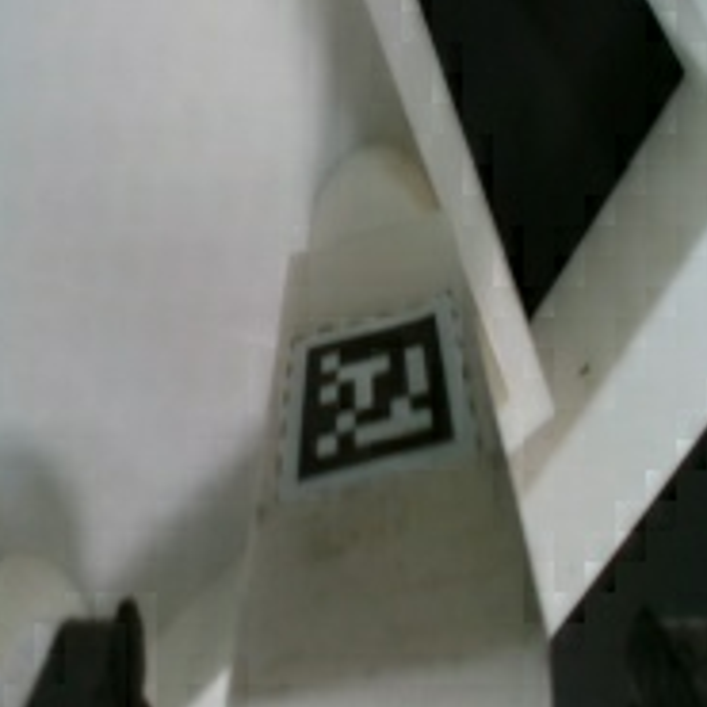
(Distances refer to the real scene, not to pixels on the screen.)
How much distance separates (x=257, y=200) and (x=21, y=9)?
55 millimetres

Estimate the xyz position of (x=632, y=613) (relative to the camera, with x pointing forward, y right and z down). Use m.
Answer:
(0.172, 0.078, 0.041)

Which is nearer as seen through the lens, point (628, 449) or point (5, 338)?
point (628, 449)

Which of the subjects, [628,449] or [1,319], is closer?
[628,449]

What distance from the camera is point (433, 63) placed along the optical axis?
0.406 ft

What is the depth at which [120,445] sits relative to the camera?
0.516 ft

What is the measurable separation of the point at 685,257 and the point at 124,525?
13.9 centimetres

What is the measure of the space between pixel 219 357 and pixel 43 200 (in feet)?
0.148

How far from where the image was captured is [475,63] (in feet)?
0.434

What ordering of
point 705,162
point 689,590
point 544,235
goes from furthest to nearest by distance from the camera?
point 689,590 > point 544,235 > point 705,162

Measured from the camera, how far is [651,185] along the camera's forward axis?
129mm

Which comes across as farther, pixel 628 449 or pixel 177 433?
pixel 177 433

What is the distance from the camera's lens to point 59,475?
0.527ft

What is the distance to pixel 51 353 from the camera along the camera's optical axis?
0.495ft

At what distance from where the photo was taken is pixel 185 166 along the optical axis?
5.42 inches

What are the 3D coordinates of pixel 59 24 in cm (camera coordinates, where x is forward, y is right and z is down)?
(13.0, -6.4, -4.0)

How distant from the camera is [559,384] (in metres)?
0.130

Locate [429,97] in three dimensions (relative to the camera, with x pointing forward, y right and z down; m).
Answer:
(0.124, 0.016, -0.030)

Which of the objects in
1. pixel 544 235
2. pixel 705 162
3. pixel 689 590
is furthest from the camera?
pixel 689 590

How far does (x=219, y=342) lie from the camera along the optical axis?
0.149 metres

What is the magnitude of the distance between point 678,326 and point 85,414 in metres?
0.137

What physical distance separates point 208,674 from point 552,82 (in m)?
0.122
